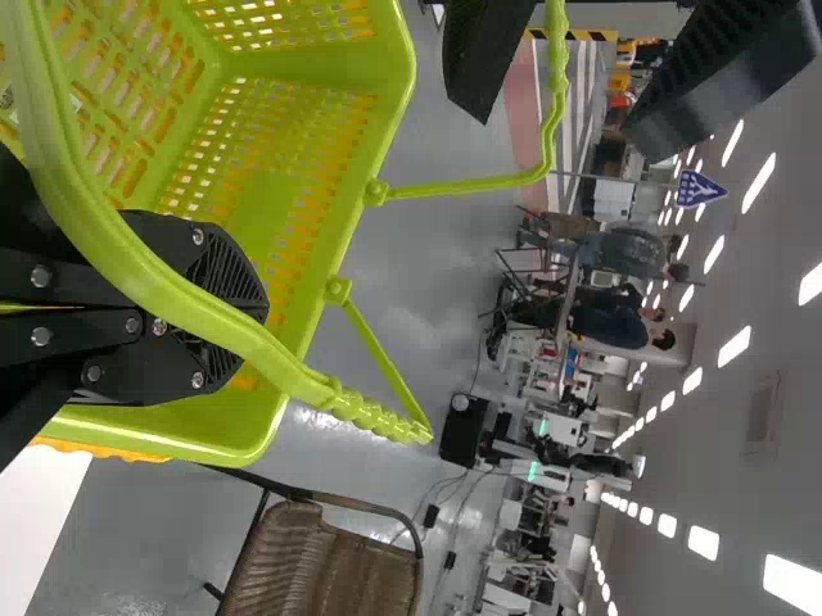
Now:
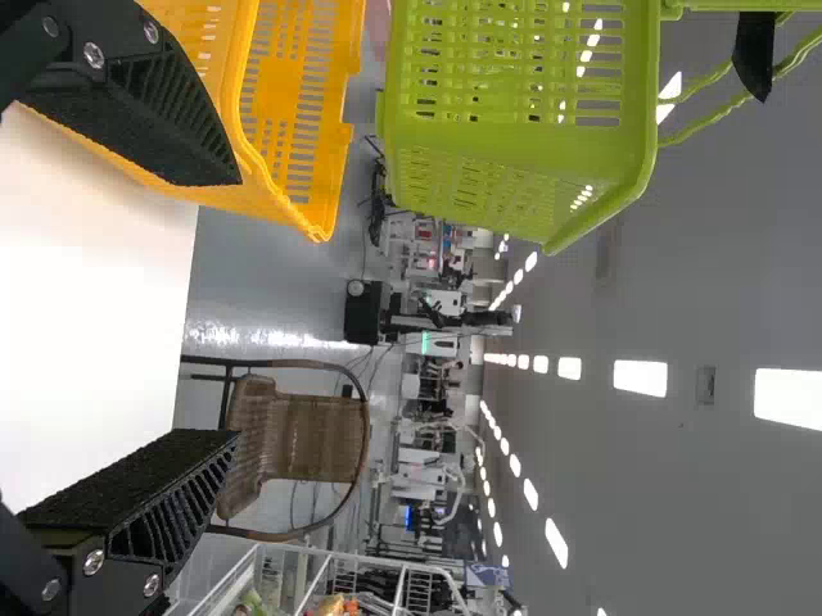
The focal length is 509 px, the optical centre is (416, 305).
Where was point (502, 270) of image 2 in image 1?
[634, 402]
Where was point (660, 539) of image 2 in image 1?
out of view
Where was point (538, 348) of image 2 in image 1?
[665, 506]
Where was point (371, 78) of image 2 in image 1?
[512, 194]
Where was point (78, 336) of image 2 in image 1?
out of view
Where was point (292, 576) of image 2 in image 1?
out of view
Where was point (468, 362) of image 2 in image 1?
[581, 498]
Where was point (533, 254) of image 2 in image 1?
[671, 394]
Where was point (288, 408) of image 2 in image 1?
[331, 544]
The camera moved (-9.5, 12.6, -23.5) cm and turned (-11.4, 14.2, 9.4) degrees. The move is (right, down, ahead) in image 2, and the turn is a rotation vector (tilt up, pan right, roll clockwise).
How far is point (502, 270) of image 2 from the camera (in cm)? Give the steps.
In image 1: (634, 402)
Lens distortion: small
Without the rotation = (634, 402) rotated by (11.4, -14.2, -9.4) degrees = (499, 272)
Parallax in x = 499 - 502 = -3 px, too small to triangulate
Depth by eye ≈ 802.8 cm
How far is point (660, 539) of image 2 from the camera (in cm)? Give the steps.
In image 1: out of view, so can't triangulate
Depth by eye ≈ 377.3 cm
